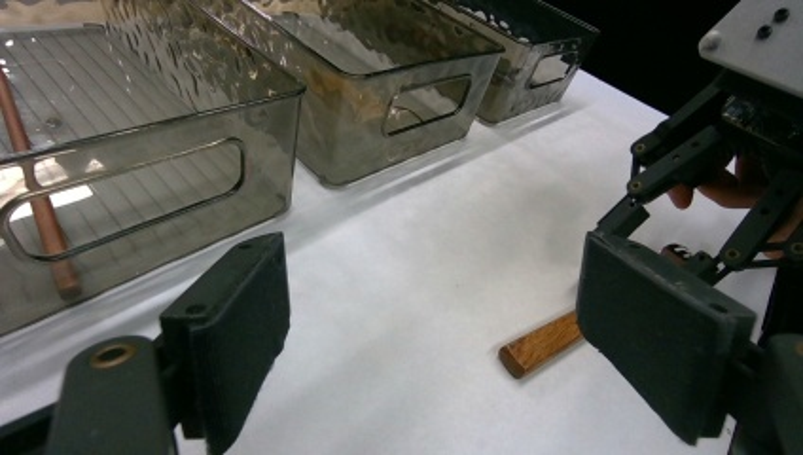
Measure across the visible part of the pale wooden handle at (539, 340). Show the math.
True size ≈ 1.5 cm
Endpoints: (534, 330), (549, 358)
Size in the image = √((549 − 534)² + (358 − 330)²) = 32 px
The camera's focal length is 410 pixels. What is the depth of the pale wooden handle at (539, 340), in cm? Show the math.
Distance = focal length × true size ÷ size in the image = 410 × 1.5 ÷ 32 = 19.2 cm
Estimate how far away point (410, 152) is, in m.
0.295
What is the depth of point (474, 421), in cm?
17.6
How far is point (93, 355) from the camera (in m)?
0.060
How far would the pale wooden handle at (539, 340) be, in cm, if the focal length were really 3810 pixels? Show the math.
Distance = focal length × true size ÷ size in the image = 3810 × 1.5 ÷ 32 = 178.6 cm
